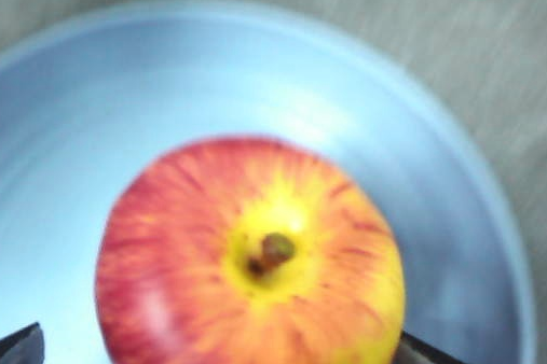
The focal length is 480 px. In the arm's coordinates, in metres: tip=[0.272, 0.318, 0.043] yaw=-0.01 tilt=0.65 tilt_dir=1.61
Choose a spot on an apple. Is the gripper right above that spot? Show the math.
Apple: at (242, 289)
Spot straight below the gripper: (217, 336)
Offset right in the image ~ 0.006 m
Offset up in the image ~ 0.005 m
Image right, in the arm's axes = (cos(yaw), sin(yaw)) = (cos(-0.01), sin(-0.01)) = (1.000, -0.010)
Image up, in the arm's axes = (-sin(yaw), cos(yaw)) = (0.010, 1.000)
Move = offset right * image right + offset up * image up = 0.006 * (1.000, -0.010) + 0.005 * (0.010, 1.000) = (0.006, 0.005) m
New position = tip + move = (0.272, 0.318) + (0.006, 0.005) = (0.278, 0.323) m
Distance to move = sqrt(0.006**2 + 0.005**2) = 0.008 m
Lined up (within 0.02 m)? 0.008 < 0.02, so yes
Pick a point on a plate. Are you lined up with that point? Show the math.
Plate: at (26, 148)
Spot straight below the gripper: (217, 336)
Offset right in the image ~ -0.073 m
Offset up in the image ~ 0.071 m
Image right, in the arm's axes = (cos(yaw), sin(yaw)) = (cos(-0.01), sin(-0.01)) = (1.000, -0.010)
Image up, in the arm's axes = (-sin(yaw), cos(yaw)) = (0.010, 1.000)
Move = offset right * image right + offset up * image up = -0.073 * (1.000, -0.010) + 0.071 * (0.010, 1.000) = (-0.072, 0.072) m
New position = tip + move = (0.272, 0.318) + (-0.072, 0.072) = (0.200, 0.390) m
Distance to move = sqrt((-0.072)**2 + 0.072**2) = 0.102 m
Lined up (within 0.02 m)? 0.102 >= 0.02, so no
